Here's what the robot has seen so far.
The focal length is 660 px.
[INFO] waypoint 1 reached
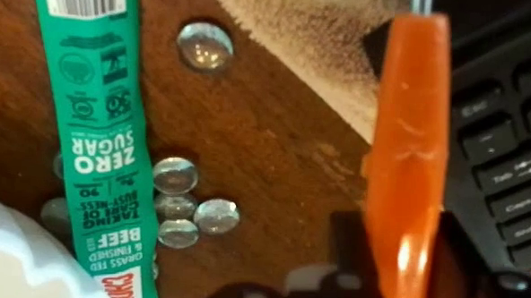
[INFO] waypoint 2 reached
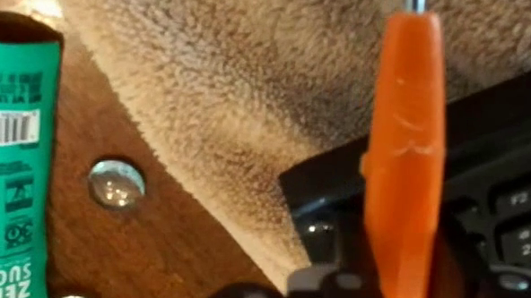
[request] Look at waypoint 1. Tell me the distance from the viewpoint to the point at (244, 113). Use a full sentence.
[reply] The camera's distance to the point at (244, 113) comes out to 24.5 cm.
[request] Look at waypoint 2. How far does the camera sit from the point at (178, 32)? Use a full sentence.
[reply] The camera sees the point at (178, 32) at a depth of 17.1 cm.
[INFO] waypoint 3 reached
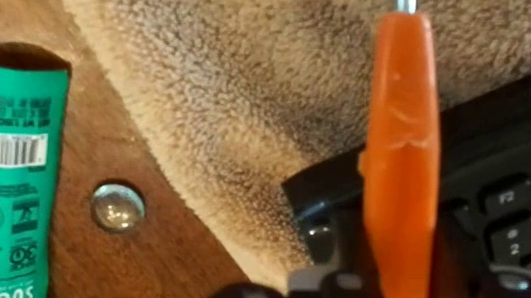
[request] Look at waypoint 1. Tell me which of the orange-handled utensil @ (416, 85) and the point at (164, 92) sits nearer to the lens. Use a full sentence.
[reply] Between the orange-handled utensil @ (416, 85) and the point at (164, 92), the one that comes first in depth is the orange-handled utensil @ (416, 85).
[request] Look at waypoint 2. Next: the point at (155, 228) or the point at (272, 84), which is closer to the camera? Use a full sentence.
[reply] Between the point at (155, 228) and the point at (272, 84), the lens is nearest to the point at (272, 84).
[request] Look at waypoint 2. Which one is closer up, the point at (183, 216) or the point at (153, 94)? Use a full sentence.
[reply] Comparing the point at (183, 216) and the point at (153, 94), the smaller distance from the camera belongs to the point at (153, 94).
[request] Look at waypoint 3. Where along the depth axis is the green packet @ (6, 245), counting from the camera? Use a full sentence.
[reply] Seen from the camera, the green packet @ (6, 245) lies at a depth of 21.2 cm.
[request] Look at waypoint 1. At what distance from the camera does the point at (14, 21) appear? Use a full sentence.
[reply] The camera is separated from the point at (14, 21) by 21.1 cm.
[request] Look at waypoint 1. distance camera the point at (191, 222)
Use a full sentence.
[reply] The camera sees the point at (191, 222) at a depth of 28.5 cm.
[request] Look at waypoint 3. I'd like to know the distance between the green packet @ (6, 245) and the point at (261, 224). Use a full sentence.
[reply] As the crow flies, the green packet @ (6, 245) to the point at (261, 224) is 8.3 cm.
